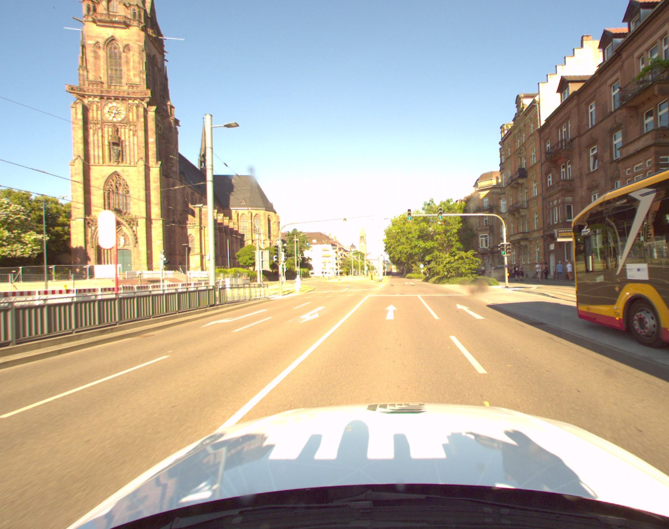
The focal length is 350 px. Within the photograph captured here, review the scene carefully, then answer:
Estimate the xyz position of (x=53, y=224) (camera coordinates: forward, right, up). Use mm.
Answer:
(80010, -54085, 7657)

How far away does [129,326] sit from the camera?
1192cm

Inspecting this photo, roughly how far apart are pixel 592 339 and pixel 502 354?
8.16 ft

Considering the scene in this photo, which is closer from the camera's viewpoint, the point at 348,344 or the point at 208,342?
the point at 348,344

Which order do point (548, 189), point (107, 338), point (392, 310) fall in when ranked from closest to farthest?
1. point (107, 338)
2. point (392, 310)
3. point (548, 189)

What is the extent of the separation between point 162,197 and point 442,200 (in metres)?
53.4

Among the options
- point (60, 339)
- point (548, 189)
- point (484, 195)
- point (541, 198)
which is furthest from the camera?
point (484, 195)

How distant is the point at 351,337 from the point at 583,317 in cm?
591

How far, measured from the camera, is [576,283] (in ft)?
27.1

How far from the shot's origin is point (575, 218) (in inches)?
323

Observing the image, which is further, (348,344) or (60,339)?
(60,339)

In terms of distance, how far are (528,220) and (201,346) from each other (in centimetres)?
3992

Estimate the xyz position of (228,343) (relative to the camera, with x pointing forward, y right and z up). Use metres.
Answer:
(8.77, -2.37, -1.84)

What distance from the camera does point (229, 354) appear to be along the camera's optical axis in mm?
7394

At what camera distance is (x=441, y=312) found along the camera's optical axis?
12.3 metres

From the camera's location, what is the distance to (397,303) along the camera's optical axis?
15825 millimetres

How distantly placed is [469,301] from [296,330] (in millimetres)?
9559

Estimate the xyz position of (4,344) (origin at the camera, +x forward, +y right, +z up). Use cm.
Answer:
(905, -709, -175)

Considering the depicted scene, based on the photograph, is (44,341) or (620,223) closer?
(620,223)

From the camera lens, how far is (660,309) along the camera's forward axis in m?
5.39

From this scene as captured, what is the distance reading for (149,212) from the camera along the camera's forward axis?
6637 centimetres

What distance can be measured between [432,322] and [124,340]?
8.57 metres

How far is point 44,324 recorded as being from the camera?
9571 mm
